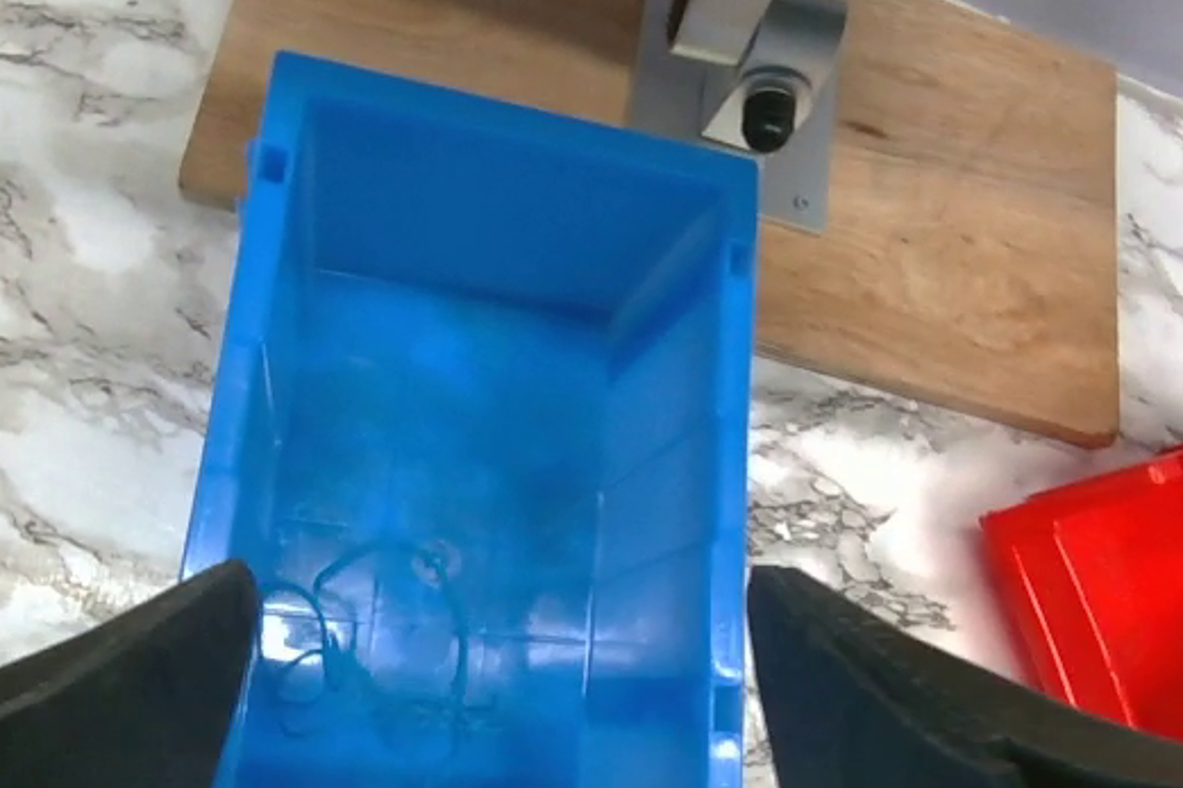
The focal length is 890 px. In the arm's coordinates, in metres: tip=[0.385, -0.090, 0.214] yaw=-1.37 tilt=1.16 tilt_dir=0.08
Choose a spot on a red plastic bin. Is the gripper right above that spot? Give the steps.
Red plastic bin: at (1125, 571)
Going straight down, the gripper lands at: (388, 663)
Offset right in the image ~ 0.345 m
Offset up in the image ~ 0.045 m
Image right, in the arm's axes = (cos(yaw), sin(yaw)) = (cos(-1.37), sin(-1.37)) = (0.199, -0.980)
Image up, in the arm's axes = (-sin(yaw), cos(yaw)) = (0.980, 0.199)
Move = offset right * image right + offset up * image up = 0.345 * (0.199, -0.980) + 0.045 * (0.980, 0.199) = (0.113, -0.329) m
New position = tip + move = (0.385, -0.090) + (0.113, -0.329) = (0.498, -0.419) m
Distance to move = sqrt(0.113**2 + (-0.329)**2) = 0.348 m
Lined up (within 0.02 m)? 0.348 >= 0.02, so no
